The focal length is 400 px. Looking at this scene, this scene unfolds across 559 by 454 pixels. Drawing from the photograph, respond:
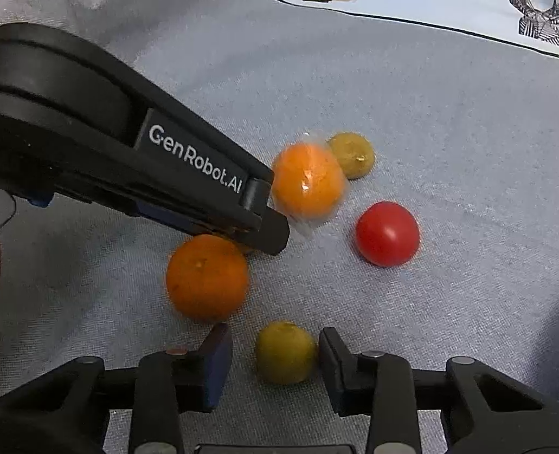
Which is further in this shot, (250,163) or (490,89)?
(490,89)

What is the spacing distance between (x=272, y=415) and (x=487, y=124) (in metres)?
0.233

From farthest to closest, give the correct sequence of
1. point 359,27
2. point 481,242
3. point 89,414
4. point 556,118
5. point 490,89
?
point 359,27 > point 490,89 > point 556,118 > point 481,242 > point 89,414

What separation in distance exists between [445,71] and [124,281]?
28.0cm

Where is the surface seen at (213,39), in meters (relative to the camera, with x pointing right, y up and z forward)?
(-0.059, 0.171, 0.338)

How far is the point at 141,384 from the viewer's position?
0.078 m

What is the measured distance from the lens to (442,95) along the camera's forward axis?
27.4 cm

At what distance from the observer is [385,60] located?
0.307m

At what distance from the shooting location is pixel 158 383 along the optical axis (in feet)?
0.259

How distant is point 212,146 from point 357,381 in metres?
0.069

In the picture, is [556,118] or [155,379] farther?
[556,118]

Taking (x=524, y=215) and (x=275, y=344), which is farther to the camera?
(x=524, y=215)

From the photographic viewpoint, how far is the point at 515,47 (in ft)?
1.007

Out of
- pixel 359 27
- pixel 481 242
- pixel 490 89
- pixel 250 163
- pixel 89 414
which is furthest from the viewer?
pixel 359 27

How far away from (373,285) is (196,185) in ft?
0.390

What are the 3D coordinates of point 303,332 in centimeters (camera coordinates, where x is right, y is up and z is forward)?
(0.9, -3.7, 13.8)

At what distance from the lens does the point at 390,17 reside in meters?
0.355

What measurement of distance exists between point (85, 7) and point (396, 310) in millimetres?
279

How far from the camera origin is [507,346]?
0.162m

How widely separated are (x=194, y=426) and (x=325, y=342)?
84 millimetres

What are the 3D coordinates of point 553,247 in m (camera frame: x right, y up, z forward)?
(0.155, -0.010, 0.192)

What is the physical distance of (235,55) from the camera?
325mm

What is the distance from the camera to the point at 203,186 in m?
0.103
